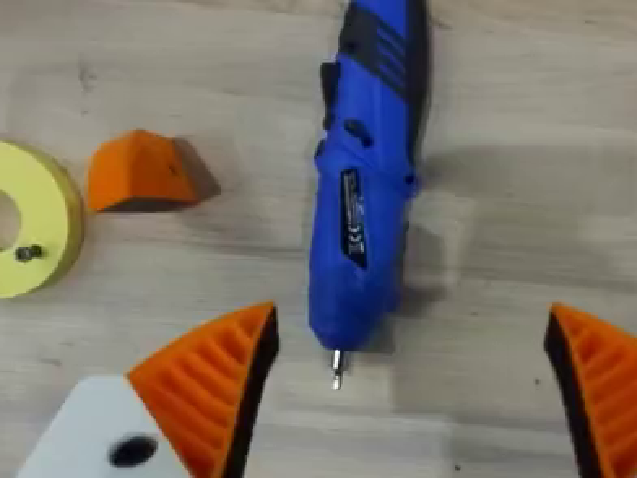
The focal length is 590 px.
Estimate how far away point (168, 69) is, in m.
0.338
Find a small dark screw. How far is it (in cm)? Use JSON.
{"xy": [25, 254], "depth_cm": 32.8}
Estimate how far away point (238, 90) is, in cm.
34.0
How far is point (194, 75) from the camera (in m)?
0.339
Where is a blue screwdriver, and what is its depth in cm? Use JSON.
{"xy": [364, 179], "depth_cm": 30.4}
